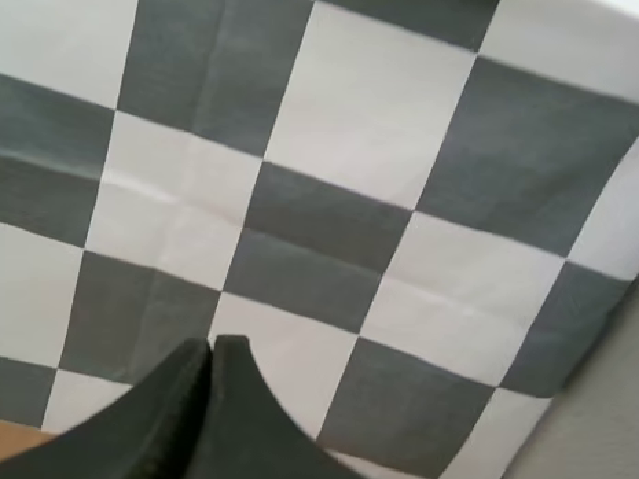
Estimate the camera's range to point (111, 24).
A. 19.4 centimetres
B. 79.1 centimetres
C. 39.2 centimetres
C.
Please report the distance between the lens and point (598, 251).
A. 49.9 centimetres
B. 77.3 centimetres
A.
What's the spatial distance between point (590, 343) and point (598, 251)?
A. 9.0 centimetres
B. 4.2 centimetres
A.
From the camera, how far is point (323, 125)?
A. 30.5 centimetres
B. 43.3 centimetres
B.
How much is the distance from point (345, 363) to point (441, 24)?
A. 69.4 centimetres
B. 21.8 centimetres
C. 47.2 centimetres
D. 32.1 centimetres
D.
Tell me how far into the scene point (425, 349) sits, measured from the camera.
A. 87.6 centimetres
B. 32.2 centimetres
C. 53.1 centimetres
C.
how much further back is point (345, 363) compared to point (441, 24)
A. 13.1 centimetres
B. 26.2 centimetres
A.
